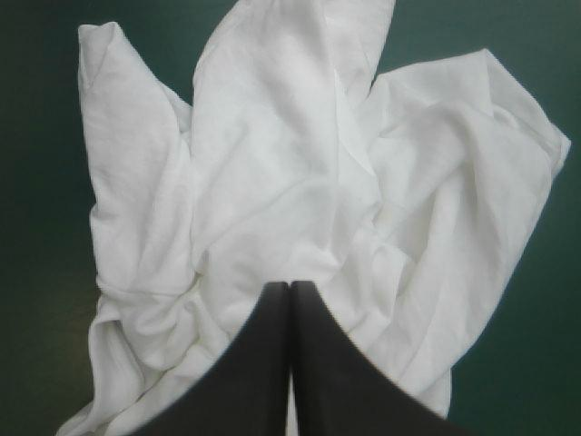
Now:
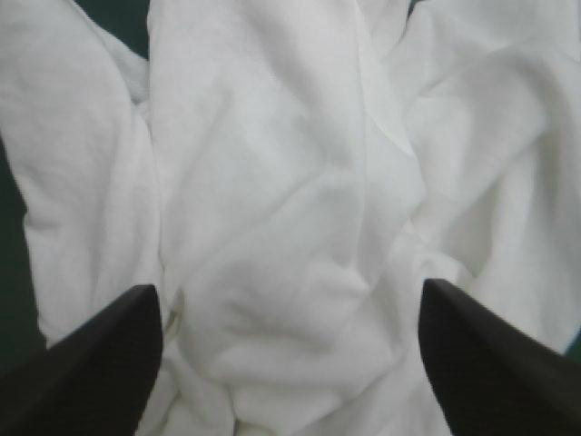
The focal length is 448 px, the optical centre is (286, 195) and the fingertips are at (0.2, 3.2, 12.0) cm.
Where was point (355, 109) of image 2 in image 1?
[332, 139]
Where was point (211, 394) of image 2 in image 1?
[221, 335]
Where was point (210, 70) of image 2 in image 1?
[234, 111]
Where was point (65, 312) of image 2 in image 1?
[118, 272]
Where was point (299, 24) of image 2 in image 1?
[296, 83]
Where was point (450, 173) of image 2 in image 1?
[400, 189]
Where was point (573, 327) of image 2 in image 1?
[492, 304]
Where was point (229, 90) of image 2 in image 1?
[246, 124]
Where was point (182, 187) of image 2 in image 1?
[209, 186]
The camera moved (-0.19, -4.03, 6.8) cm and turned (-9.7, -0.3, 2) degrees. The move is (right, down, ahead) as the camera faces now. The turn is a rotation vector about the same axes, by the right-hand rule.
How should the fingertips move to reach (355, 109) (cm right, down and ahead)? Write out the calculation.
Match in image 1: (332, 139)
Lens distortion: small
Corrected for the turn = (332, 139) rotated by (9.7, 0.3, -2) degrees = (333, 58)
Disparity in y = 58 - 109 = -51 px
Pixels from centre = 58 - 195 = -137 px
Depth = (focal length * move down - pixels from centre * move ahead) / disparity = (448 * (-4.03) - (-137) * 6.8) / (-51) = (-1805.44 - (-931.6)) / (-51) = -873.84 / (-51) = 17.1 cm
Right of the camera = (x - centre x) * depth / focal length = (355 - 286) * 17.1 / 448 = 2.6 cm
Down from the camera = (y - centre y) * depth / focal length = (109 - 195) * 17.1 / 448 = -3.3 cm
From the fingertips = (right, down, depth) - fingertips = (2.6, -3.3, 17.1) - (0.2, 3.2, 12.0) = (2.4, -6.5, 5.1) cm
Between the fingers? no
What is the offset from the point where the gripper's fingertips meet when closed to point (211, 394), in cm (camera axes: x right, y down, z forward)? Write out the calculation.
Match in image 1: (221, 335)
Lens distortion: small
Corrected for the turn = (221, 335) rotated by (9.7, 0.3, -2) degrees = (229, 257)
Disparity in y = 257 - 394 = -137 px
Pixels from centre = 257 - 195 = 62 px
Depth = (focal length * move down - pixels from centre * move ahead) / disparity = (448 * (-4.03) - 62 * 6.8) / (-137) = (-1805.44 - 421.6) / (-137) = -2227.04 / (-137) = 16.3 cm
Right of the camera = (x - centre x) * depth / focal length = (211 - 286) * 16.3 / 448 = -2.7 cm
Down from the camera = (y - centre y) * depth / focal length = (394 - 195) * 16.3 / 448 = 7.2 cm
From the fingertips = (right, down, depth) - fingertips = (-2.7, 7.2, 16.3) - (0.2, 3.2, 12.0) = (-2.9, 4.0, 4.3) cm
Between the fingers? no
